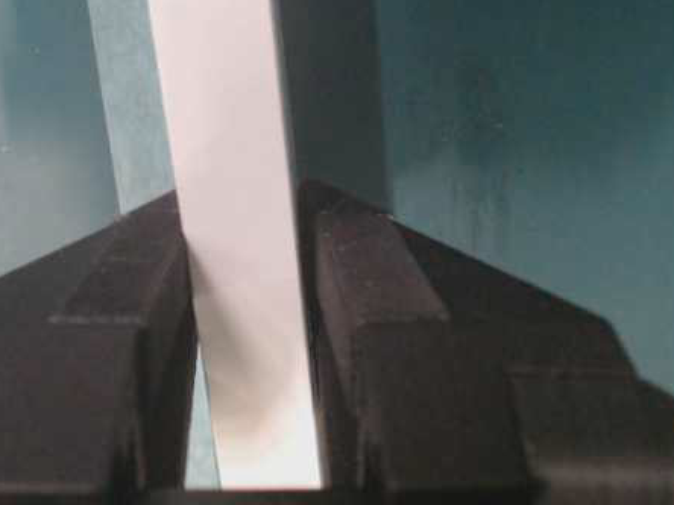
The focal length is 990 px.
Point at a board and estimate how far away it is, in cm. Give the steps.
Location: (207, 5)
Endpoints: (168, 136), (283, 123)
Size in pixels = sqrt((283 - 168)^2 + (136 - 123)^2) = 116 px
Real size: about 1.4 cm
Depth = focal length * real size / size in pixels = 990 * 1.4 / 116 = 11.9 cm
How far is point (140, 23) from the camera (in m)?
0.16
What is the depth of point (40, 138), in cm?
16.4
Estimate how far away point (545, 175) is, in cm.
16.4
